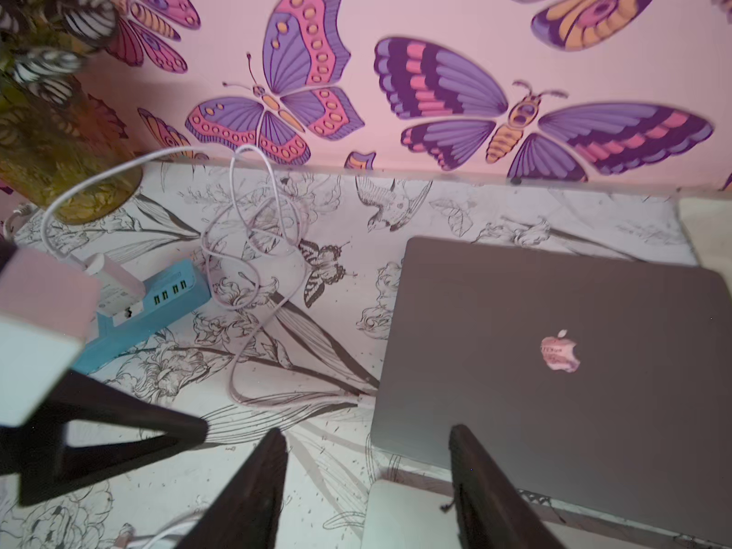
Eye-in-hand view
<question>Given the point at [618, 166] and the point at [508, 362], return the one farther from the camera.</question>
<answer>point at [618, 166]</answer>
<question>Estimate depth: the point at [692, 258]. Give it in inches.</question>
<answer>12.6</answer>
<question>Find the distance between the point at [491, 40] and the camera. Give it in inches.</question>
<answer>12.6</answer>
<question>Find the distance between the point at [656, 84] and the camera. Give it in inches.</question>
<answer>12.4</answer>
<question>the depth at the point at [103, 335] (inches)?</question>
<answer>13.2</answer>
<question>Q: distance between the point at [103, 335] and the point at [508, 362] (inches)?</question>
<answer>16.4</answer>
